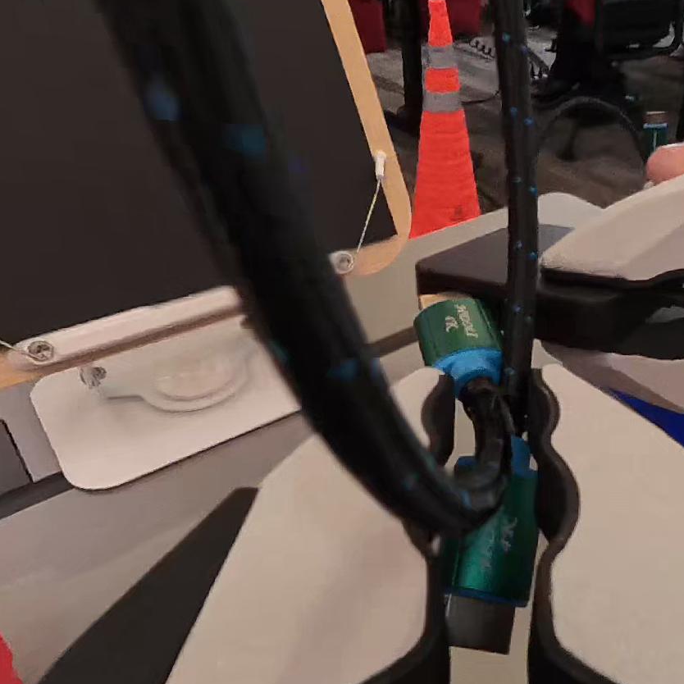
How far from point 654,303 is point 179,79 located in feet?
0.472

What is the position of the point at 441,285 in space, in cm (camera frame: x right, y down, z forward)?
(2.7, -1.4, 16.8)

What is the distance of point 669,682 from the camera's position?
0.189ft

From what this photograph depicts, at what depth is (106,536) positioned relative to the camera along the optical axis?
476mm

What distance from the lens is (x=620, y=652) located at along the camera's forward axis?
6.2 centimetres

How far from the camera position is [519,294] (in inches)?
5.41

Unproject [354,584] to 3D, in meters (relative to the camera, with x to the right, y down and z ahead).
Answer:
(0.002, 0.029, 0.077)

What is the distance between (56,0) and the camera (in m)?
0.453

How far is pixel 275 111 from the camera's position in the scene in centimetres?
49.0

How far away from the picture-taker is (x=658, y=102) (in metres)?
3.436

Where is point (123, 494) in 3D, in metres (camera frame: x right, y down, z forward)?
(-0.145, 0.113, 0.508)

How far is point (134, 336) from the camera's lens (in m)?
0.438

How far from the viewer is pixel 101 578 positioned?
447 mm
